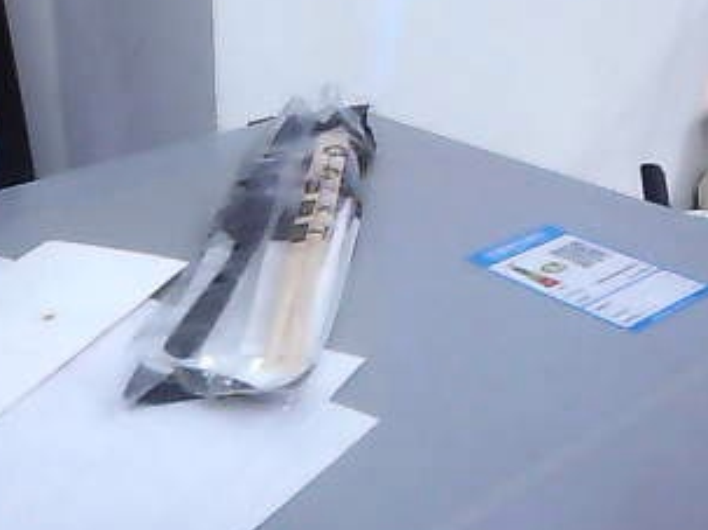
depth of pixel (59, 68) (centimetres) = 72.7
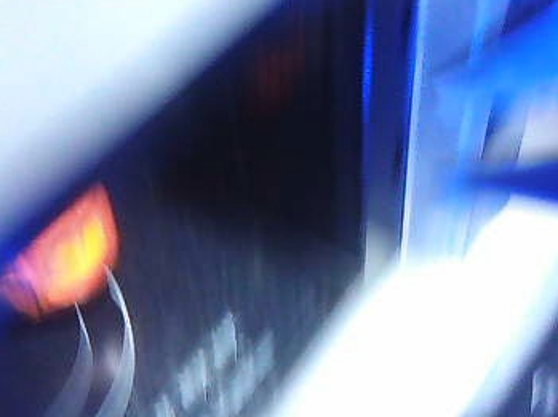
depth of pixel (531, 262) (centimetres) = 42.3
